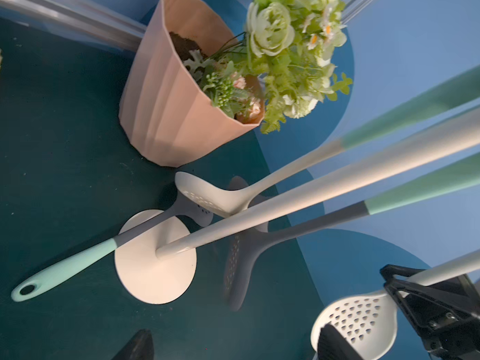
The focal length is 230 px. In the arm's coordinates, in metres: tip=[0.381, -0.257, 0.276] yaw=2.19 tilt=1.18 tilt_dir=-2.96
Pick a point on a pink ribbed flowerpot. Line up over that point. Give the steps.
Pink ribbed flowerpot: at (174, 126)
Going straight down, the gripper lands at: (64, 339)
Offset right in the picture ≈ 0.029 m
Offset up in the picture ≈ 0.240 m
Picture right, in the arm's axes = (cos(yaw), sin(yaw)) = (cos(2.19), sin(2.19)) = (-0.580, 0.814)
Picture up, in the arm's axes = (-sin(yaw), cos(yaw)) = (-0.814, -0.580)
Move = offset right · picture right + offset up · picture up = 0.029 · (-0.580, 0.814) + 0.240 · (-0.814, -0.580) = (-0.212, -0.116) m
New position = tip + move = (0.381, -0.257) + (-0.212, -0.116) = (0.169, -0.373) m
Distance to move = √((-0.212)² + (-0.116)²) = 0.242 m
Lined up before the move (within 0.02 m)? 0.242 ≥ 0.02, so no
